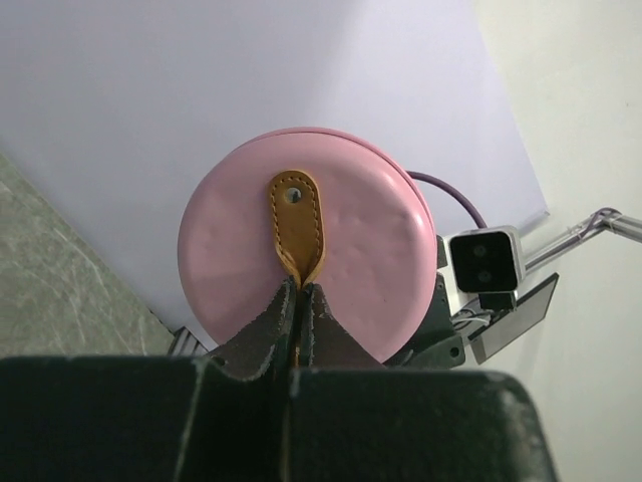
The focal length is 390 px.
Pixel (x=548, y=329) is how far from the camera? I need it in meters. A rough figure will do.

1.12 meters

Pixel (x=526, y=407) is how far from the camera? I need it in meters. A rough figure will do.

0.03 meters

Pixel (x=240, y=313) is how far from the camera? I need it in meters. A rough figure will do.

0.16 meters

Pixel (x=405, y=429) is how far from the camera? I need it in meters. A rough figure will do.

0.03 meters

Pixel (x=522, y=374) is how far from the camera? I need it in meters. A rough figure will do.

1.16 meters

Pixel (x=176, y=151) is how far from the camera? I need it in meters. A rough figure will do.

0.77 meters

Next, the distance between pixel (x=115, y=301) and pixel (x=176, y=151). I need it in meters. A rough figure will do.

0.31 meters

